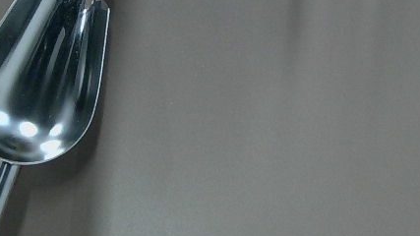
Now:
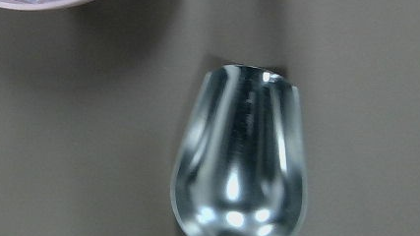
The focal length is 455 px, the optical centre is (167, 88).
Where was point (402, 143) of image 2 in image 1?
[216, 85]
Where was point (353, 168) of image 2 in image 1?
[166, 103]
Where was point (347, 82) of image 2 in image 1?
[175, 20]
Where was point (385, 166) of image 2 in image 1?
[196, 105]
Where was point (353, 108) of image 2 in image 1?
[176, 46]
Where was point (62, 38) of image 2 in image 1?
out of view
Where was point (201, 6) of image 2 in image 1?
out of view
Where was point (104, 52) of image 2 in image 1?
out of view
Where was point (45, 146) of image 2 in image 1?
out of view
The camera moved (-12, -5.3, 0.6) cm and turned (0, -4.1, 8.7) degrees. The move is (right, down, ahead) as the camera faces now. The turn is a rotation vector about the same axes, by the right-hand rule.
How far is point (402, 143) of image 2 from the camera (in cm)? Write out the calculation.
Match in image 1: (216, 85)
Lens distortion: small
Without the rotation = (216, 85) rotated by (0, 4.1, -8.7) degrees = (248, 75)
Disparity in x = 248 - 402 = -154 px
Pixels from centre = 248 - 167 = 81 px
Depth = (focal length · move right - pixels from centre · move ahead) / disparity = (455 · (-12) - 81 · 0.6) / (-154) = (-5460 - 48.6) / (-154) = -5508.6 / (-154) = 35.8 cm
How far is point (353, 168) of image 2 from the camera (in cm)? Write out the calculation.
Match in image 1: (166, 103)
Lens distortion: small
Without the rotation = (166, 103) rotated by (0, 4.1, -8.7) degrees = (201, 101)
Disparity in x = 201 - 353 = -152 px
Pixels from centre = 201 - 167 = 34 px
Depth = (focal length · move right - pixels from centre · move ahead) / disparity = (455 · (-12) - 34 · 0.6) / (-152) = (-5460 - 20.4) / (-152) = -5480.4 / (-152) = 36.1 cm
